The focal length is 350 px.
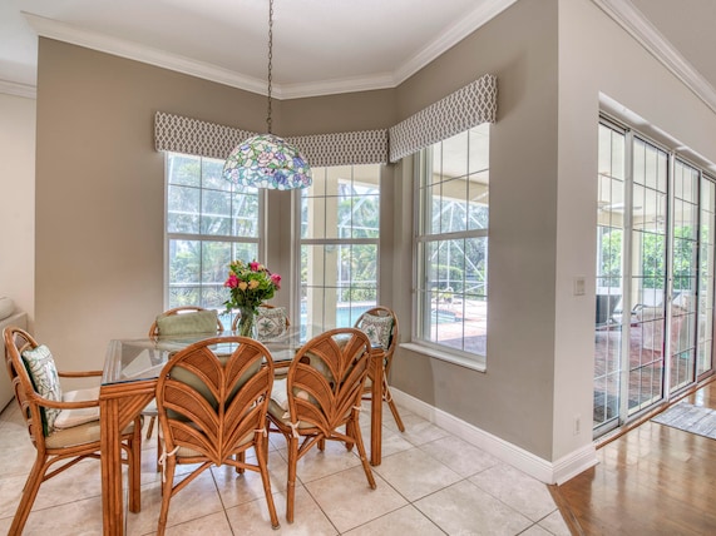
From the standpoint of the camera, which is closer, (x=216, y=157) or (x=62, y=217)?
(x=62, y=217)

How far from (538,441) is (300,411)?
1.42 m

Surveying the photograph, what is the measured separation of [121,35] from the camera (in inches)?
107

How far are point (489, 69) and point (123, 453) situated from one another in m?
3.59

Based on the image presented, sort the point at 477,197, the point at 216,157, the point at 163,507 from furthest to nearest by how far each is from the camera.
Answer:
the point at 216,157 → the point at 477,197 → the point at 163,507

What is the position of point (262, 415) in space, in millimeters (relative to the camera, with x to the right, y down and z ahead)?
(-463, 709, 1669)

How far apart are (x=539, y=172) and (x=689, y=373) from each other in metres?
3.32

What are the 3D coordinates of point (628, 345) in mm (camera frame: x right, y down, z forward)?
(2020, 579, 2739)

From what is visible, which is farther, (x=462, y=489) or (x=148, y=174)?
(x=148, y=174)

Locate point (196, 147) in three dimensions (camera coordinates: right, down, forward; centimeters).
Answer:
(-145, -108, 307)

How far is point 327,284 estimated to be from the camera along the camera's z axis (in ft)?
11.7

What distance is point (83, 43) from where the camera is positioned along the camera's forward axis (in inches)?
105

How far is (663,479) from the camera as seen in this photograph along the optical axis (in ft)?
7.12

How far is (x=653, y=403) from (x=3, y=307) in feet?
18.6

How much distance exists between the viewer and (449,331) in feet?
9.52

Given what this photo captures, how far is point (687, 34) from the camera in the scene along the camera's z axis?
269 centimetres

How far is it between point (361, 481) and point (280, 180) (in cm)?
187

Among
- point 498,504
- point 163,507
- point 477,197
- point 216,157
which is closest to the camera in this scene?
point 163,507

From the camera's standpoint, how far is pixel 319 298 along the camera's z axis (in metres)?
3.57

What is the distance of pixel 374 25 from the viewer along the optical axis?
2.66 m

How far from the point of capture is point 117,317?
2.84 m

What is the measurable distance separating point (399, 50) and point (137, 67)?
222 cm

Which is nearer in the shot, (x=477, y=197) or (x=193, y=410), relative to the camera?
(x=193, y=410)
